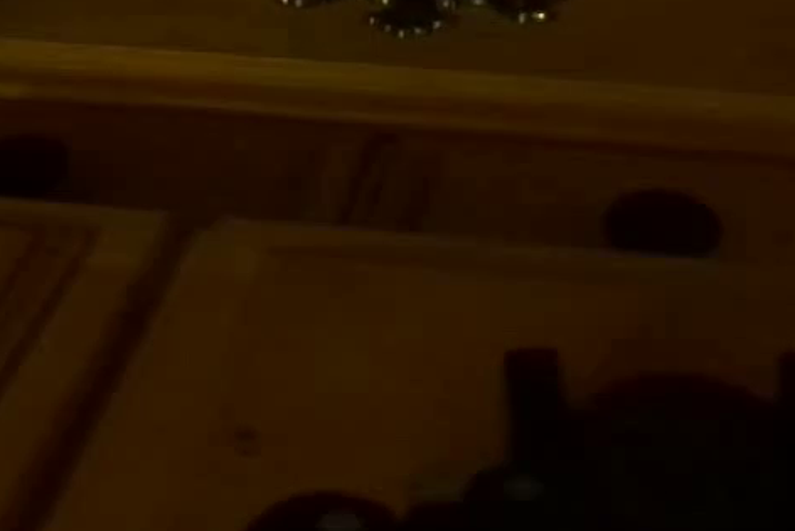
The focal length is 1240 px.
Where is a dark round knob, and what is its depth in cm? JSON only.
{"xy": [662, 223], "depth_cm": 33.4}
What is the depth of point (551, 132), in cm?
40.5
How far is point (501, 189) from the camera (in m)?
0.381
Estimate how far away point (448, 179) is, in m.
0.387
